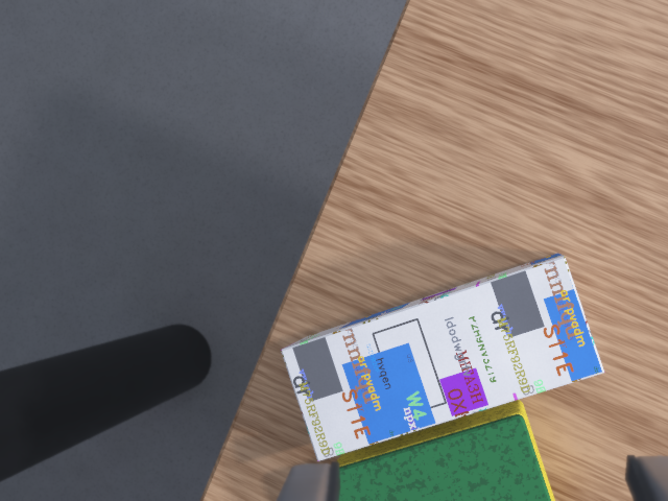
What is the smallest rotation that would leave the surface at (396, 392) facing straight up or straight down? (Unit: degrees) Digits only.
0
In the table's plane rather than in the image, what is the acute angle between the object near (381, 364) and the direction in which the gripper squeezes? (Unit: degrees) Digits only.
17
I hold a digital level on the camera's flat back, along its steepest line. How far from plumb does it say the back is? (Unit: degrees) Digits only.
77
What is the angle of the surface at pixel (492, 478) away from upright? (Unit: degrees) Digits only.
90
